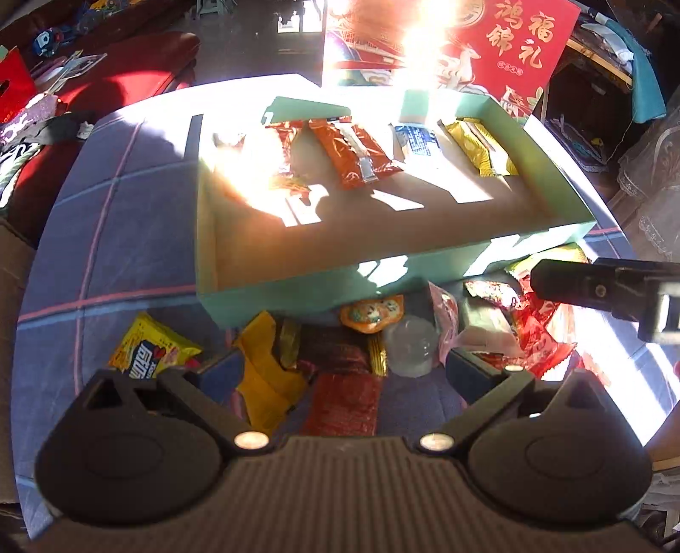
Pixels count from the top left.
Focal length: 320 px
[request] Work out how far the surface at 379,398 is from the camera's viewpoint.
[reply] Its depth is about 215 millimetres.
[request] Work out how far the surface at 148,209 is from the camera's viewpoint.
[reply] Its depth is about 281 millimetres.
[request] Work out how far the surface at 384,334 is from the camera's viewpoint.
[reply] Its depth is about 224 millimetres.
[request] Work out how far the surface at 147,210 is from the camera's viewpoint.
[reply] Its depth is about 280 millimetres.
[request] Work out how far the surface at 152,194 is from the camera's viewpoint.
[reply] Its depth is about 292 millimetres.
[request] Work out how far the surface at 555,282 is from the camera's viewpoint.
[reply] Its depth is about 126 millimetres.
